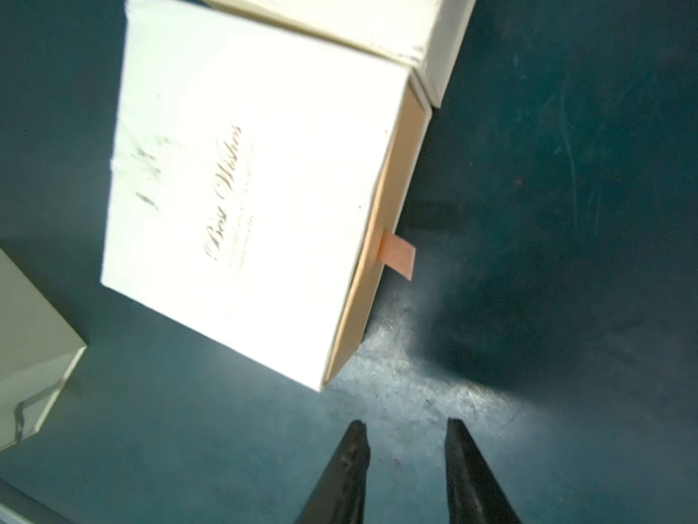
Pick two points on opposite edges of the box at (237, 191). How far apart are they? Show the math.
Real size ≈ 9.2 cm
Opposite edges: (194, 329), (288, 30)
Size in the image = √((288 − 194)² + (329 − 30)²) = 313 px
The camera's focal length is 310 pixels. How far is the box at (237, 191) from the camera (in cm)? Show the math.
Distance = focal length × real size ÷ size in the image = 310 × 9.2 ÷ 313 = 9.1 cm
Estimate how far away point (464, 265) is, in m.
0.118
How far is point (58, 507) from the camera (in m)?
0.196
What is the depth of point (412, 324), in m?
0.126
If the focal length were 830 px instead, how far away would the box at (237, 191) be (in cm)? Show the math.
Distance = focal length × real size ÷ size in the image = 830 × 9.2 ÷ 313 = 24.4 cm
